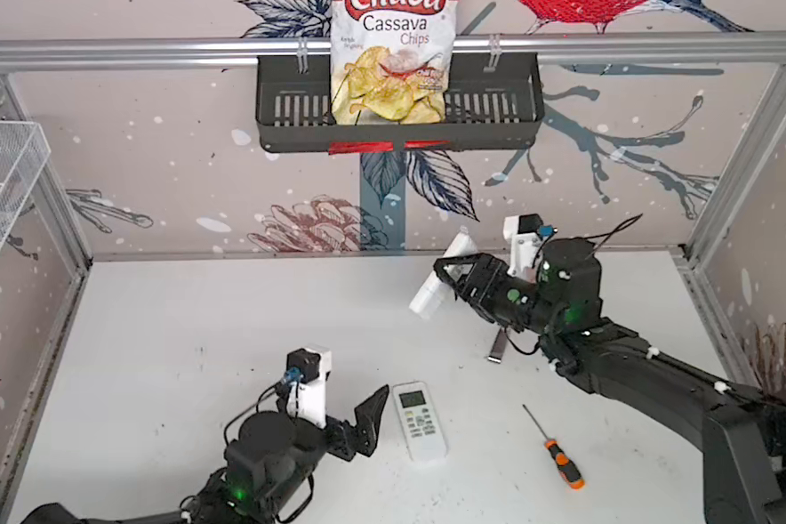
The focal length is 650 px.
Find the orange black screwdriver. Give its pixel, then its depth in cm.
(568, 472), 92.3 cm
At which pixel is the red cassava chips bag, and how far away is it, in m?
(394, 2), 0.843 m
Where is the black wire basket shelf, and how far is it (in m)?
(496, 102), 0.965 m
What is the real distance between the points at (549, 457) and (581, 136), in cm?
54.1
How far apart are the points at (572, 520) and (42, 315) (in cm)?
95.8
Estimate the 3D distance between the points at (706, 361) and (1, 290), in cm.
115.9
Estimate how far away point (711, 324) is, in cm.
115.3
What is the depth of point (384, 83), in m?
0.888
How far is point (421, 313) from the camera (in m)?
0.886
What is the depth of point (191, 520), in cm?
60.0
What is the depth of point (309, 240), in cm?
126.3
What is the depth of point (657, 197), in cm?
119.5
